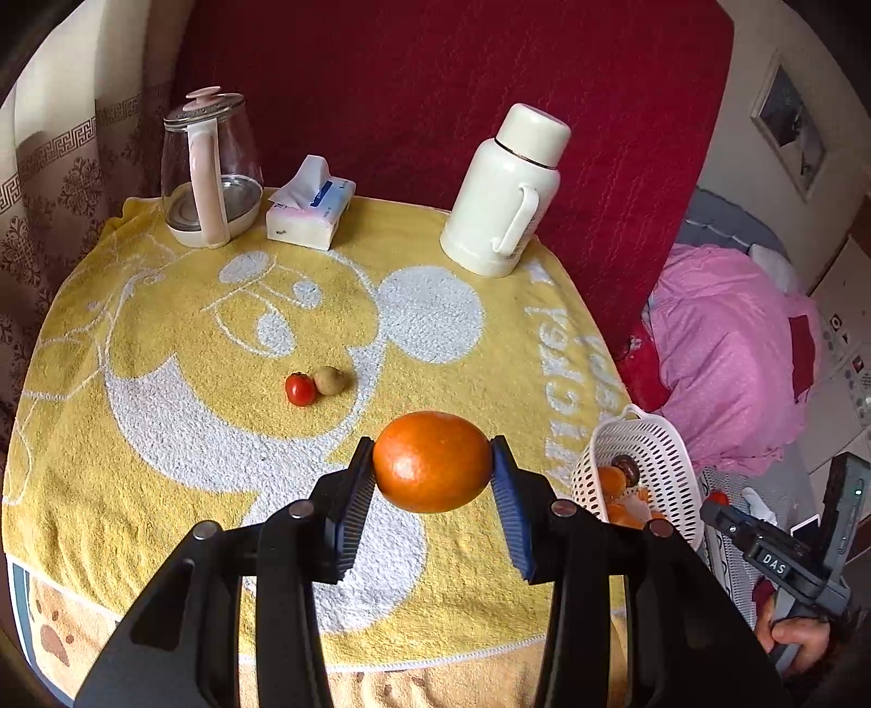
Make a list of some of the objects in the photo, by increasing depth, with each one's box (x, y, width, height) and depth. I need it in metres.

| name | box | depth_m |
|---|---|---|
| yellow towel | [3, 198, 624, 473] | 0.250 |
| glass electric kettle | [161, 86, 102, 162] | 0.254 |
| red cherry tomato | [285, 373, 32, 34] | 0.275 |
| brown kiwi fruit | [611, 454, 29, 33] | 0.313 |
| white plastic basket | [572, 404, 132, 146] | 0.322 |
| white thermos jug | [440, 103, 131, 174] | 0.362 |
| tissue pack | [266, 155, 89, 96] | 0.376 |

